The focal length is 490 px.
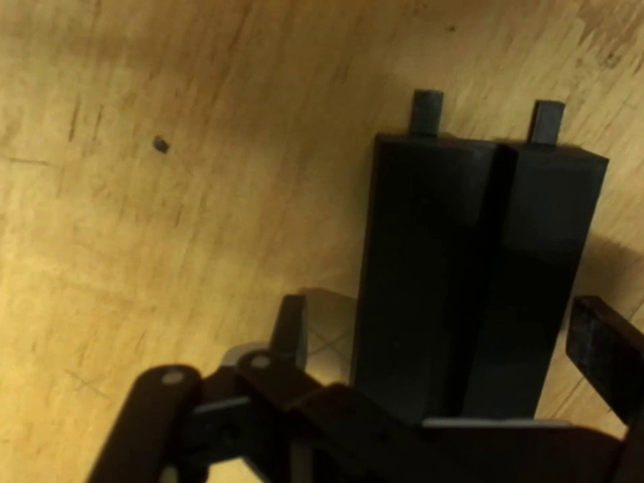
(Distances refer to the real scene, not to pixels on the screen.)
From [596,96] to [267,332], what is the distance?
0.411ft

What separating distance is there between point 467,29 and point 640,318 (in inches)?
4.56

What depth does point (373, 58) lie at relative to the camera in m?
0.135

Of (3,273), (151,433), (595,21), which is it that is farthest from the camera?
(3,273)

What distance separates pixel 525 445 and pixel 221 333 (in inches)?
4.26

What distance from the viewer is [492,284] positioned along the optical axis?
14.1cm

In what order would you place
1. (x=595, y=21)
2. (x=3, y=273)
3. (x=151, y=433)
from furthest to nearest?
1. (x=3, y=273)
2. (x=595, y=21)
3. (x=151, y=433)

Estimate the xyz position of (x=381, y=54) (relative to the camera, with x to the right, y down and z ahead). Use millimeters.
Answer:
(16, -51, 134)

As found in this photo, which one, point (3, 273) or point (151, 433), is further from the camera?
point (3, 273)

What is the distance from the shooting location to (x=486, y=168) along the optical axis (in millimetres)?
133

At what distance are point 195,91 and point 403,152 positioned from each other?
6.0 centimetres

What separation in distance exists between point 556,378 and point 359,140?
0.114m

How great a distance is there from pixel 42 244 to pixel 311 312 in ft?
0.284

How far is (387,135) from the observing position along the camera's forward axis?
0.446 feet

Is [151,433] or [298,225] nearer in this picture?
[151,433]

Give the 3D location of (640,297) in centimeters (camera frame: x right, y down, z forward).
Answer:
(10.9, 1.9, 16.2)

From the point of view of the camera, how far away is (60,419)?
184 mm

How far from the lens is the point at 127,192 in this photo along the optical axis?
15.0cm

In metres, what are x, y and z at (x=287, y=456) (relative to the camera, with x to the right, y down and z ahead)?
(-0.007, 0.044, 0.102)

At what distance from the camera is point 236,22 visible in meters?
0.132

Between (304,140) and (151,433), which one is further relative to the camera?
(304,140)

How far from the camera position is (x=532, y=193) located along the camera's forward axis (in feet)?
0.430

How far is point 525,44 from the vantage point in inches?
5.23
